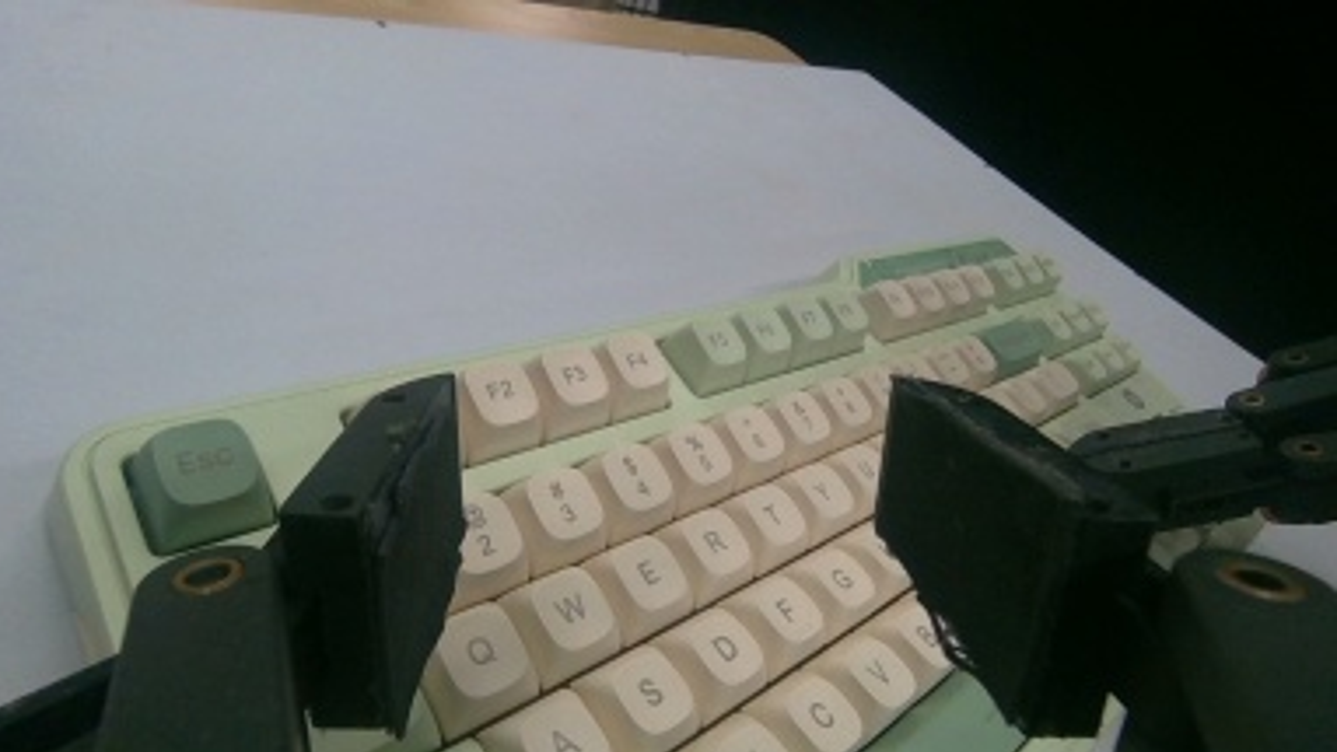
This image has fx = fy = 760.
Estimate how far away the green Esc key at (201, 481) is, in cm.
11.5
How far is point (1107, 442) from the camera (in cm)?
19.8
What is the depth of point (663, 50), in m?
0.496
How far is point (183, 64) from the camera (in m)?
0.269
